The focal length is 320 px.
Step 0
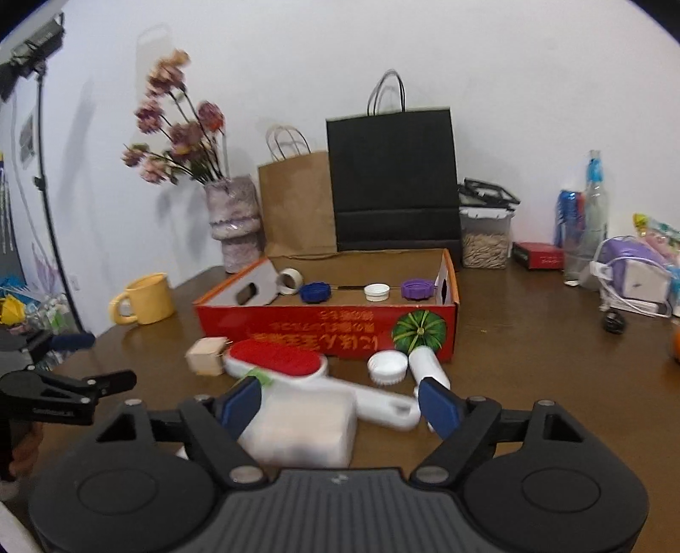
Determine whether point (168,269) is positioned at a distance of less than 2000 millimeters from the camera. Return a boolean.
True

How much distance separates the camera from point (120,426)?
69 millimeters or so.

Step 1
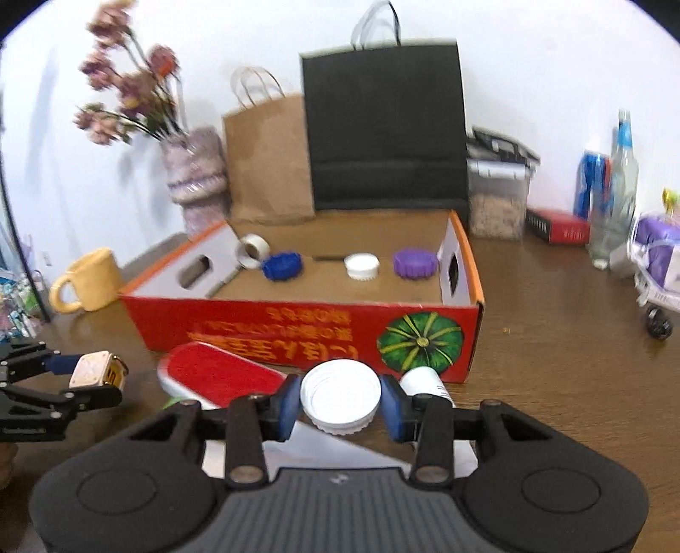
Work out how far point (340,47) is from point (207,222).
Looks like 453 millimeters.

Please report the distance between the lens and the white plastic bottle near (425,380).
Estimated at 199 millimeters.

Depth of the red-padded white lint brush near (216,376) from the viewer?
That's 219 millimeters.

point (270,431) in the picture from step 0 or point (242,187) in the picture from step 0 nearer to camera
Point (270,431) in the picture from step 0, by the look of it.

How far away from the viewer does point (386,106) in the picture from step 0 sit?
Its depth is about 606 millimeters.

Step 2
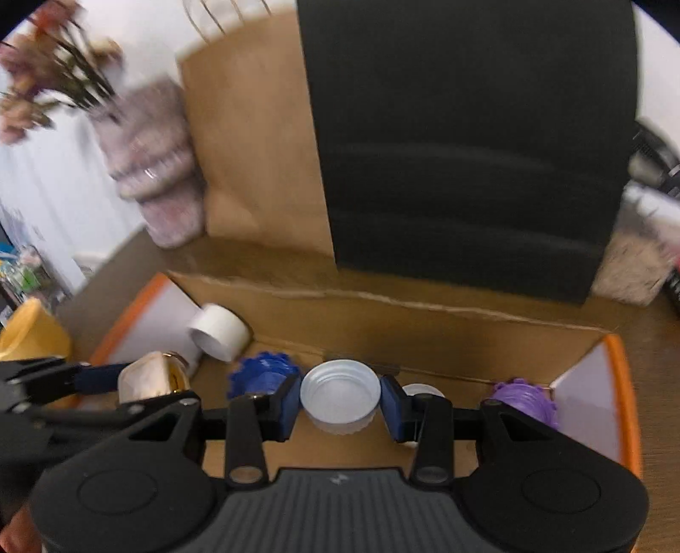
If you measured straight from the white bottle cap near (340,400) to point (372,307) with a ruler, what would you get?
That's roughly 73 millimeters.

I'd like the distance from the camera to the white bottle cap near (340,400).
133 millimeters.

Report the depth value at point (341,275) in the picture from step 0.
569 millimeters from the camera.

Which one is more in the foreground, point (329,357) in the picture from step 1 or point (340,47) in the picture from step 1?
Point (329,357) in the picture from step 1, by the look of it.

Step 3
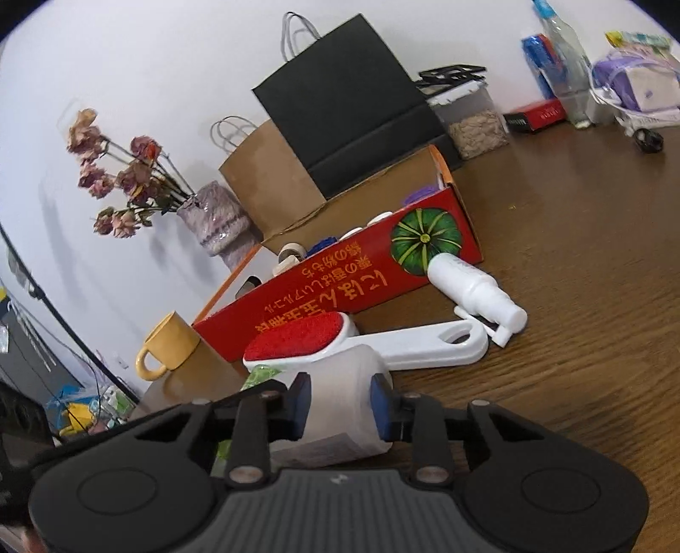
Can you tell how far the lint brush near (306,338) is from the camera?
The depth is 255 millimeters.

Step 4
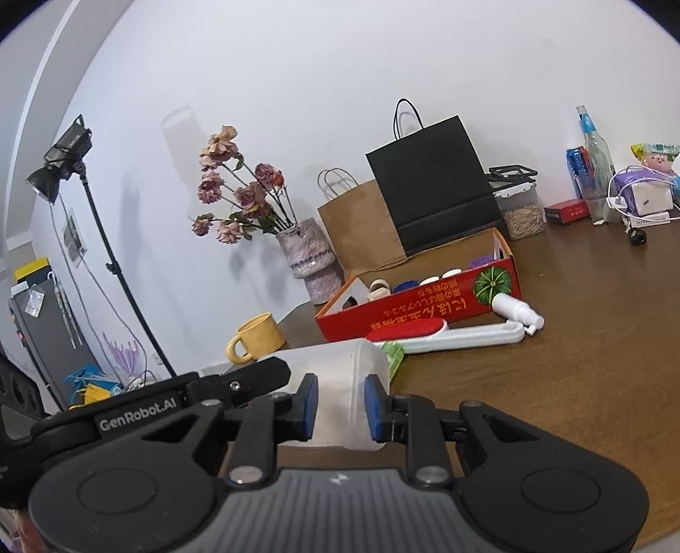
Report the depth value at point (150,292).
It's about 1436 millimeters away.

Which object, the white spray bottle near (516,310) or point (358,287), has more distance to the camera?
Point (358,287) is deeper.

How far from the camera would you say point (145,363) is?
Roughly 1768 millimeters from the viewpoint.

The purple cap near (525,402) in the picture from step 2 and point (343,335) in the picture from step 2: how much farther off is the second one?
50 millimeters farther.

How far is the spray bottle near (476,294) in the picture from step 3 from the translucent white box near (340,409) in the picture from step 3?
Looks like 109 millimeters.

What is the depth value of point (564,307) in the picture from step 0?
406 millimeters, roughly.

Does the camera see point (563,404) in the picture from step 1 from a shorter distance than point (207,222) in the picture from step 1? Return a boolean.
True

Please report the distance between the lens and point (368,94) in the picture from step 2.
About 195 millimeters from the camera.

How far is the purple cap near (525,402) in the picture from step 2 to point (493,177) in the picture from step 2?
Just about 161 millimeters.

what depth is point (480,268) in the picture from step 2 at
Somewhere near 261 millimeters.

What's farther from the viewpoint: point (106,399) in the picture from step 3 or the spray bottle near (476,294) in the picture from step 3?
point (106,399) in the picture from step 3

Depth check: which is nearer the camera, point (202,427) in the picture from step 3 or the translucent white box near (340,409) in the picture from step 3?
Point (202,427) in the picture from step 3 is nearer.

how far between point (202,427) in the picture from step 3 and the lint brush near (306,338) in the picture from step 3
About 180 millimeters.

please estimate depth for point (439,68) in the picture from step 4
The camera is 631 millimeters from point (439,68) in the picture from step 4.

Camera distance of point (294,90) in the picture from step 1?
Point (294,90) in the picture from step 1 sits about 515 millimeters away.

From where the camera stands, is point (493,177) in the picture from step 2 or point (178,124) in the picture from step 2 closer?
Pretty sure it's point (493,177) in the picture from step 2.

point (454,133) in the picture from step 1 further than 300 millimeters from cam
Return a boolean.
True

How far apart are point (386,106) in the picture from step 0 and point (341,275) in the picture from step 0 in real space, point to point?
~410 millimeters

